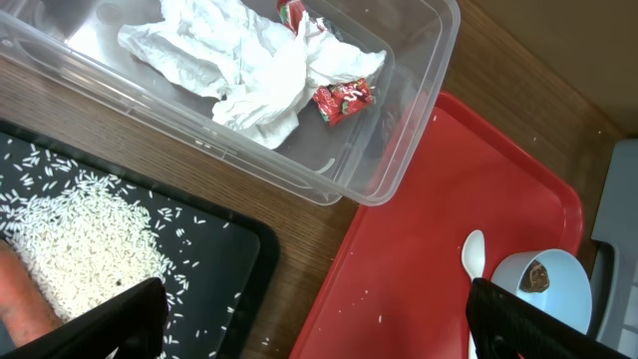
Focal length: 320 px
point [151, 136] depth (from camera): 27cm
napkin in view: yes
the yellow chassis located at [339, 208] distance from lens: not in frame
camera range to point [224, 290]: 28cm
